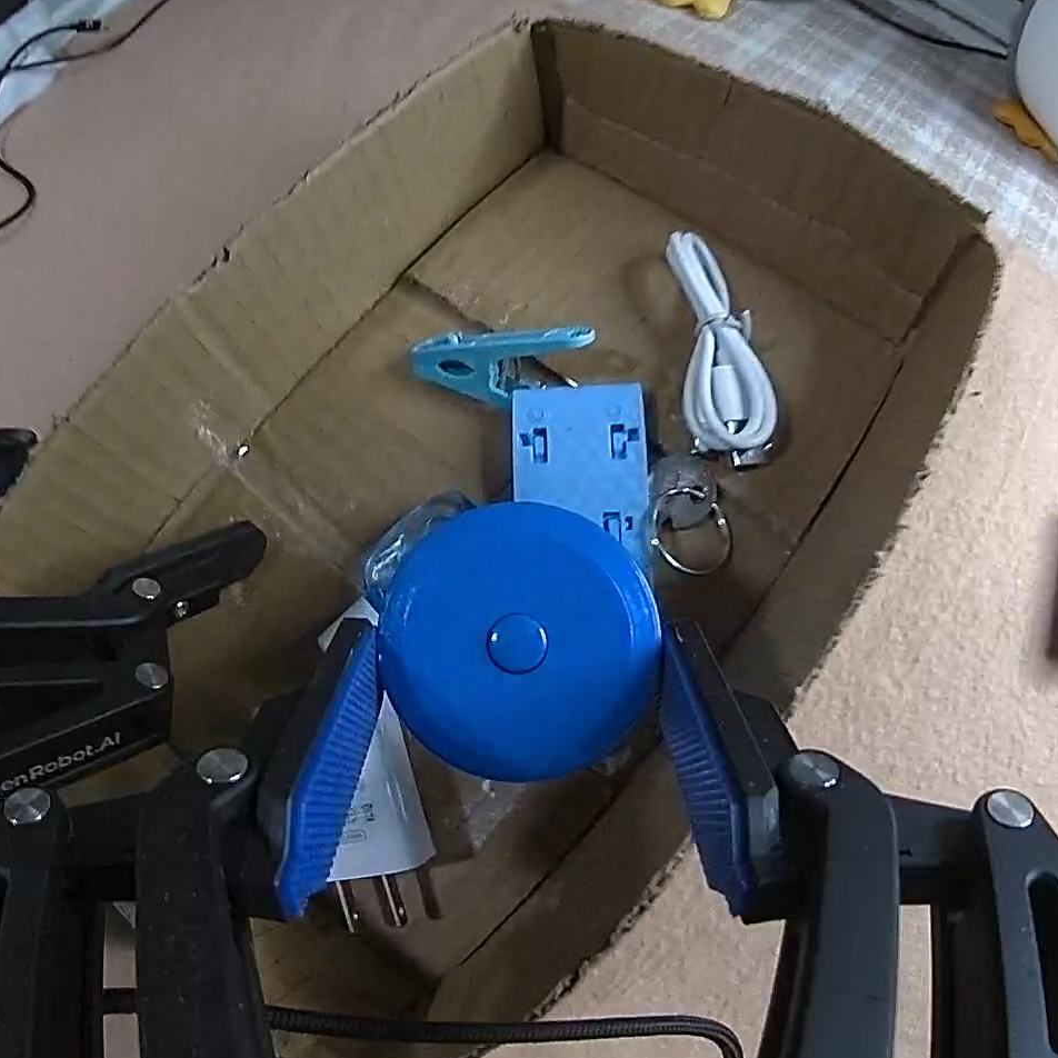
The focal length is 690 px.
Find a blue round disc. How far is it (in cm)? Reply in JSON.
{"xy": [521, 628], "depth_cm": 11.1}
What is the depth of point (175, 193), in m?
0.27
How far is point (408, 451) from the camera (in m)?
0.21
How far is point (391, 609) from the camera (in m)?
0.11
